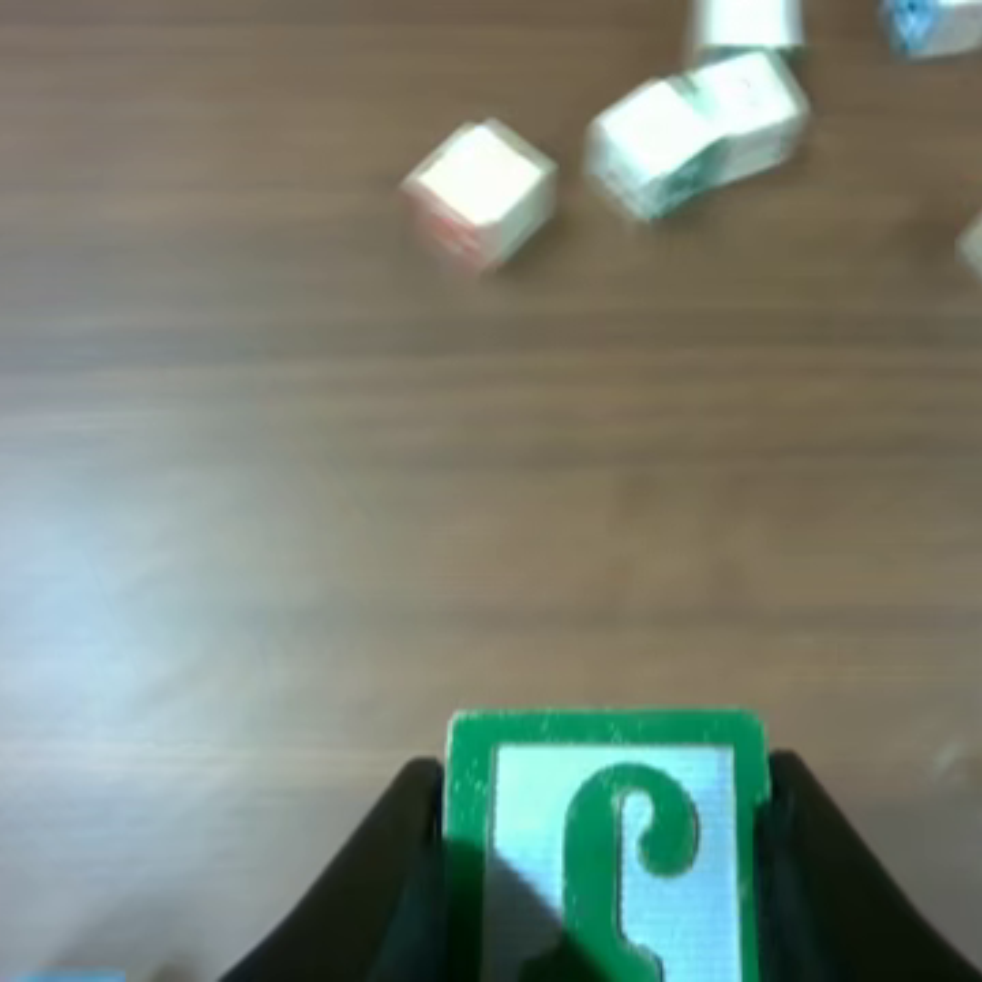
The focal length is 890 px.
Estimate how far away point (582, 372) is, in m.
0.305
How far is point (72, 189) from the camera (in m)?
0.309
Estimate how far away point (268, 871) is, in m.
0.253
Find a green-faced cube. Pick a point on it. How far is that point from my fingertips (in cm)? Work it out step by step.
Where the fingertips would meet: pixel (597, 807), depth: about 9.5 cm
Green-faced cube: pixel (656, 148), depth: about 29.8 cm
Ahead = object depth - fingertip depth = 29.8 - 9.5 = 20.3 cm
Right of the fingertips: about 1.8 cm
Down from the fingertips: about -15.0 cm
Total distance = sqrt(ahead^2 + right^2 + down^2) = sqrt(20.3^2 + 1.8^2 + (-15.0)^2) = 25.3 cm
